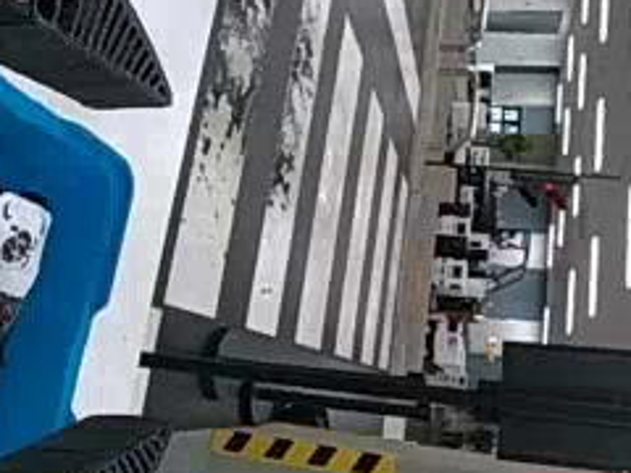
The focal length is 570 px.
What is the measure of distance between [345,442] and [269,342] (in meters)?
0.729

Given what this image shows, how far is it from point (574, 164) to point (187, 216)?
28.629ft

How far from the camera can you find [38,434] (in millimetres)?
433

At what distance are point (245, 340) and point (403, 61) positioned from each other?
4.213 m

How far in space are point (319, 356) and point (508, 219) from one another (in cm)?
765.4

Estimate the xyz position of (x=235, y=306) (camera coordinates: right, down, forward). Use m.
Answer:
(-0.354, 0.317, 2.627)

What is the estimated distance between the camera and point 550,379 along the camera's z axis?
1.525 meters

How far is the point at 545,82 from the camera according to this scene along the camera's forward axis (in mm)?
9667

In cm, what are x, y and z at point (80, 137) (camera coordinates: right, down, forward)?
(-16.9, -7.1, 43.6)

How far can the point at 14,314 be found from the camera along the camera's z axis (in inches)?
16.87

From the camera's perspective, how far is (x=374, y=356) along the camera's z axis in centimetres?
571.2

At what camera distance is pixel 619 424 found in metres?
1.411

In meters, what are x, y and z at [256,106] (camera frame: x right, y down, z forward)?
(-0.262, -0.594, 2.682)

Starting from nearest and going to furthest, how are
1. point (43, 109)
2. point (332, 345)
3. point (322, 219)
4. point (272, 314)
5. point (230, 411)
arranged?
point (43, 109), point (230, 411), point (272, 314), point (322, 219), point (332, 345)

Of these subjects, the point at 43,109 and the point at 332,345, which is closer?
the point at 43,109

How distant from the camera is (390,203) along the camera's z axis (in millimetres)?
5899

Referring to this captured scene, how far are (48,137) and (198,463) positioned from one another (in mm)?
2192

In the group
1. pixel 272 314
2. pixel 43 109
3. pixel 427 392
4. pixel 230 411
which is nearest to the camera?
pixel 43 109

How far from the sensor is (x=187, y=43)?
69.7cm

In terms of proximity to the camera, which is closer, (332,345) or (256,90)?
(256,90)

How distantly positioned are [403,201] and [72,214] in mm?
6368

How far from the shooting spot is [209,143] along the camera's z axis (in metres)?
2.303

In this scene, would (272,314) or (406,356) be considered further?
(406,356)
